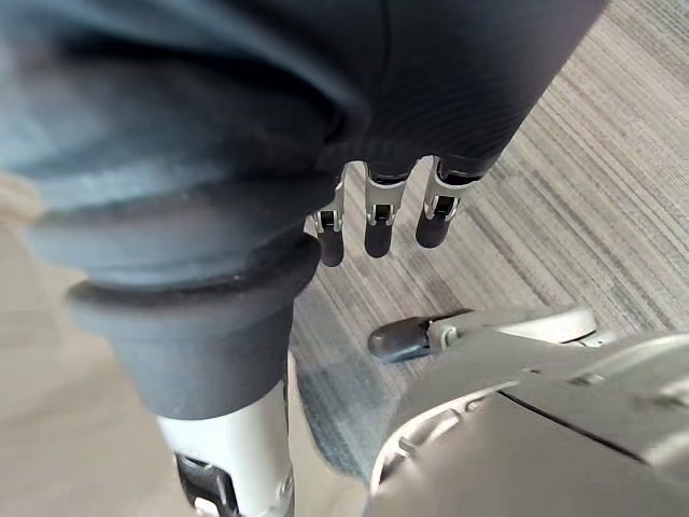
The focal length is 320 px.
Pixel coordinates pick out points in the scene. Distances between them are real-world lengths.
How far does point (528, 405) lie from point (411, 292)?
0.454 metres

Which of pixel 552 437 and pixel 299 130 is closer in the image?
pixel 299 130

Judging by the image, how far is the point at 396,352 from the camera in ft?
1.781

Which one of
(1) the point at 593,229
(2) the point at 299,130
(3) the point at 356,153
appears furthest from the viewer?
(1) the point at 593,229

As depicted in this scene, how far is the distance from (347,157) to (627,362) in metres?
0.118

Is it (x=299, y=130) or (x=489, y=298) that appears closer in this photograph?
(x=299, y=130)

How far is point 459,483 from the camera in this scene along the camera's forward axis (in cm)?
8.5

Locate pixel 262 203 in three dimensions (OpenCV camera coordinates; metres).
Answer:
(-0.012, -0.011, 0.050)

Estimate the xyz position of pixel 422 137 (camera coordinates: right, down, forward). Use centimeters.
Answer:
(1.9, -3.0, 7.3)

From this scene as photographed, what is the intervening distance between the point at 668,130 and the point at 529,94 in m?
0.667

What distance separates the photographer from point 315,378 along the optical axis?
0.574 m

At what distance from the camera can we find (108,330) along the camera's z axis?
0.170 feet

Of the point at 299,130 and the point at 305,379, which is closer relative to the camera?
the point at 299,130

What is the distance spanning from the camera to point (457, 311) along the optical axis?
532mm

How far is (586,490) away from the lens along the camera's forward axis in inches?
2.65

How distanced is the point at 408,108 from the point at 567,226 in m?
0.570

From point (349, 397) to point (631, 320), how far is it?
0.446 metres

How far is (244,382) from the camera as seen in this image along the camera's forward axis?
0.215ft

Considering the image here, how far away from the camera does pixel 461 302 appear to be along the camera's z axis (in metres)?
0.532

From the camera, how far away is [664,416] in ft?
0.266

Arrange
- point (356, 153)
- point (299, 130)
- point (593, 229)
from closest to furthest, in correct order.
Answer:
point (299, 130), point (356, 153), point (593, 229)

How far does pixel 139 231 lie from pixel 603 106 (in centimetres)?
71.5

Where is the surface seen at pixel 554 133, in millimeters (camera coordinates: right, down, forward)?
(360, -230, 533)
